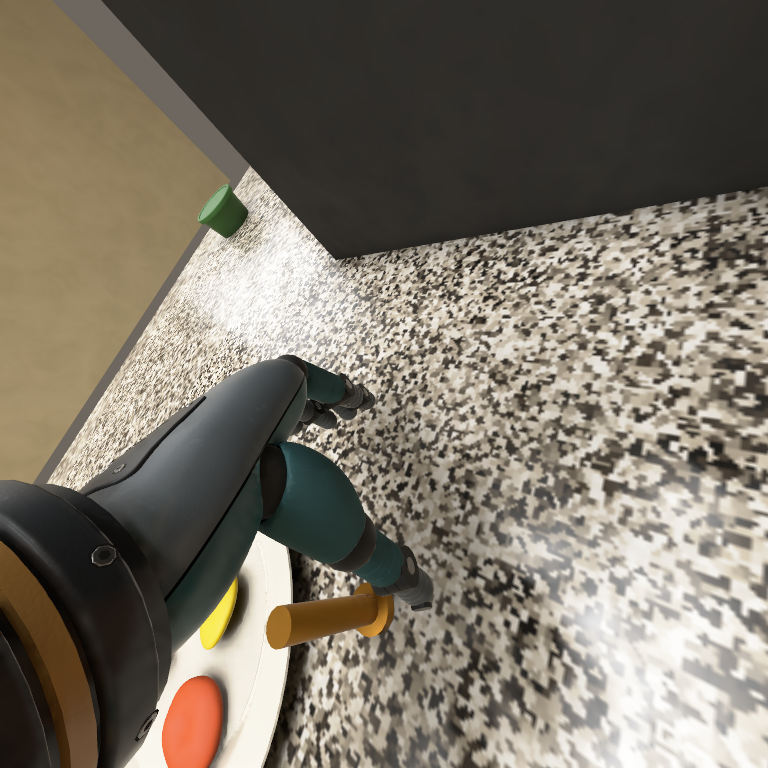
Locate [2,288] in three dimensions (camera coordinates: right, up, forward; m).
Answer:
(-4.468, 1.118, 3.670)

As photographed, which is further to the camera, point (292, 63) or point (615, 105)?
point (292, 63)

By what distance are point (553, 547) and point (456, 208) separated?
26.2 cm

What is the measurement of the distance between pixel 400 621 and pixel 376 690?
0.037 m

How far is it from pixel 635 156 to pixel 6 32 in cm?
658.9

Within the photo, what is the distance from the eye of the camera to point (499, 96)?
0.619 ft

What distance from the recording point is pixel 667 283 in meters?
0.189

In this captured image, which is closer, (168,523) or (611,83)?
(168,523)

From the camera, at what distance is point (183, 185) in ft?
16.095

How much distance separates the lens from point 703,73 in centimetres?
15.1

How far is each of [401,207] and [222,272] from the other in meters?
0.492

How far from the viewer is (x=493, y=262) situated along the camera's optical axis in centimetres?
26.9

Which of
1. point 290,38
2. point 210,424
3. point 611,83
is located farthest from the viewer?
point 290,38

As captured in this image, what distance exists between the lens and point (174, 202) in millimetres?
4845

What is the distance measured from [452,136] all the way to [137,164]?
6.261 meters

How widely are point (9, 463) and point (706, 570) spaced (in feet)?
20.170

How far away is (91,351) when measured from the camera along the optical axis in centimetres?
433.4

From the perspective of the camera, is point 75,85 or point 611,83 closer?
point 611,83

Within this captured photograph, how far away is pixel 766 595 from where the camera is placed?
123 mm

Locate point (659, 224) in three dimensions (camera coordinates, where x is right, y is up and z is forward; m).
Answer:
(0.182, 0.105, 0.207)

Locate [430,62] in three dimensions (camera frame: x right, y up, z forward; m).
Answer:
(0.028, 0.190, 0.186)

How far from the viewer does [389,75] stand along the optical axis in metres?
0.199

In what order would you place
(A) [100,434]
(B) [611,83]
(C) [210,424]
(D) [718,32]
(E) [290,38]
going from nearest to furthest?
(C) [210,424] < (D) [718,32] < (B) [611,83] < (E) [290,38] < (A) [100,434]
